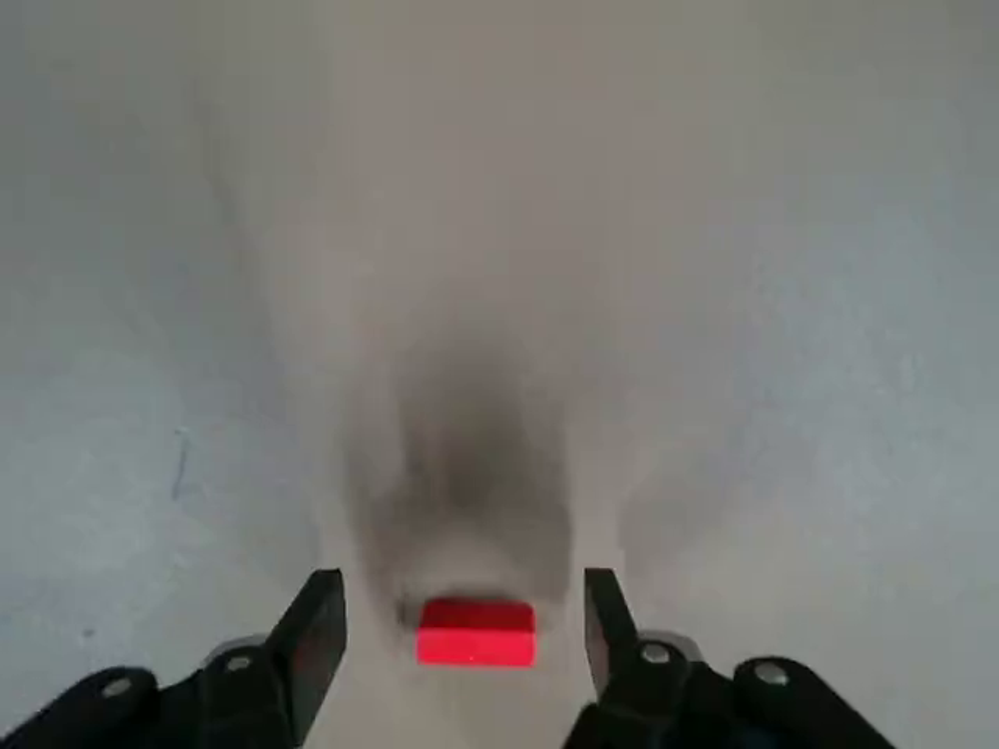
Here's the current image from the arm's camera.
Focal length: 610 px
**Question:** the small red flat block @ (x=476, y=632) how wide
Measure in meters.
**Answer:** 0.018

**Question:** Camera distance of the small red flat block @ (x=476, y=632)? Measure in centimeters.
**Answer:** 15.9

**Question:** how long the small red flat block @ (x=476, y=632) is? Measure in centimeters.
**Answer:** 3.2

